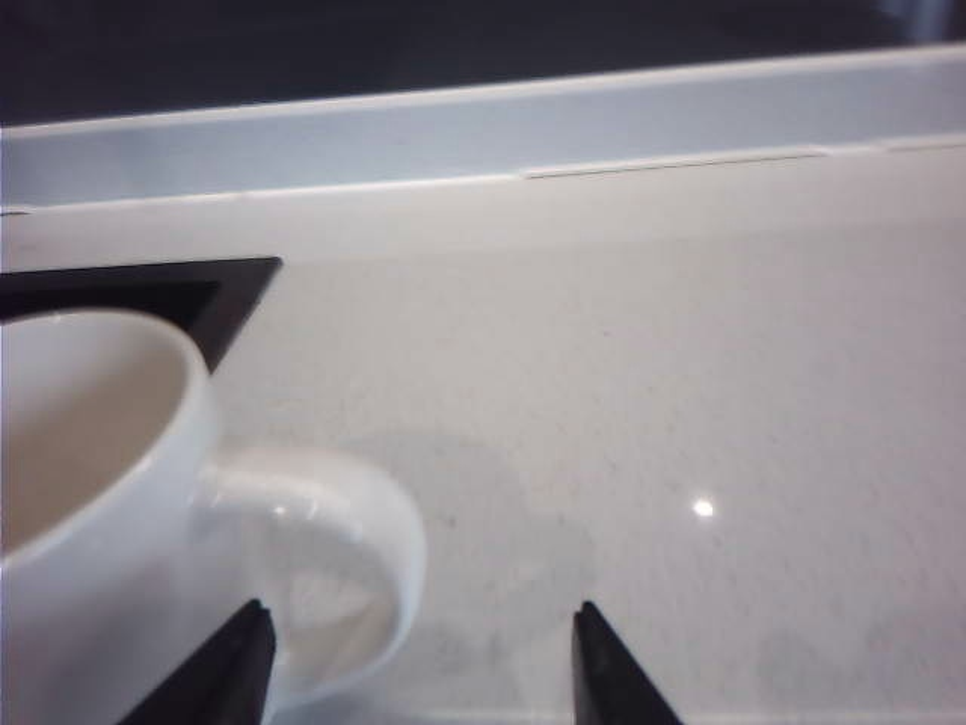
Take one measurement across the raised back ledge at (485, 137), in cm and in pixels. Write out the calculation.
Actual size ≈ 5.6 cm
Edges: (482, 87), (489, 177)
Size in pixels = √((489 − 482)² + (177 − 87)²) = 90 px
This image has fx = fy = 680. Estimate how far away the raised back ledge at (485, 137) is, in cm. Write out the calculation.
Distance from the camera = focal length × actual size / size in pixels = 680 × 5.6 / 90 = 42.3 cm
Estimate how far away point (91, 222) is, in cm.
46.2
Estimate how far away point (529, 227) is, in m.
0.398
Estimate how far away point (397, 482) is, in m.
0.237
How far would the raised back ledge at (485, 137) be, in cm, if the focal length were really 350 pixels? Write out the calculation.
Distance from the camera = focal length × actual size / size in pixels = 350 × 5.6 / 90 = 21.8 cm
